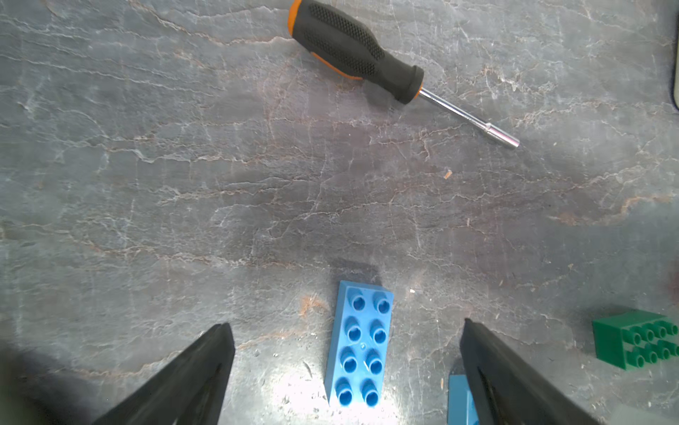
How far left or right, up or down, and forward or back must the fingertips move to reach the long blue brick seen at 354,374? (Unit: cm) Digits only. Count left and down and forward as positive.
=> (-0.7, 5.6, 2.0)
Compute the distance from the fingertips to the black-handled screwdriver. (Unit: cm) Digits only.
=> 15.5
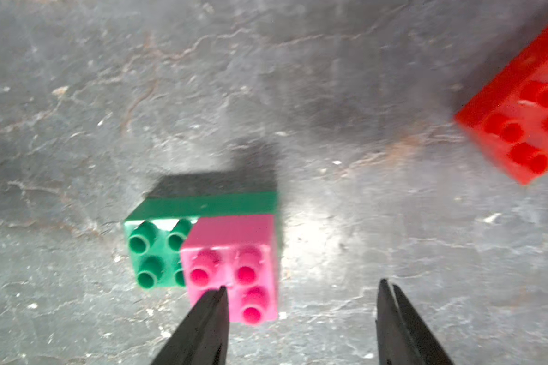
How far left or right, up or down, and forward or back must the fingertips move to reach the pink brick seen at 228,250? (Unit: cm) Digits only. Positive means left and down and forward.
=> (2.6, -0.3, 2.2)
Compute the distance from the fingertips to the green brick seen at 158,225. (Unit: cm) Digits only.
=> 7.3
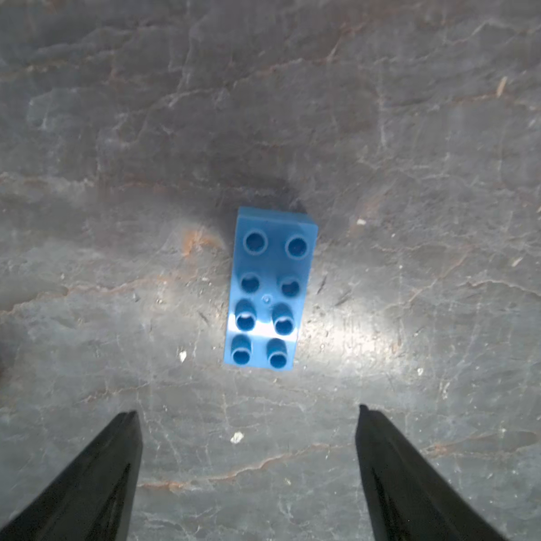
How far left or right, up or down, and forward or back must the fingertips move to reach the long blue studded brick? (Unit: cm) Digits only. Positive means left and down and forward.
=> (-1.2, -4.3, 4.6)
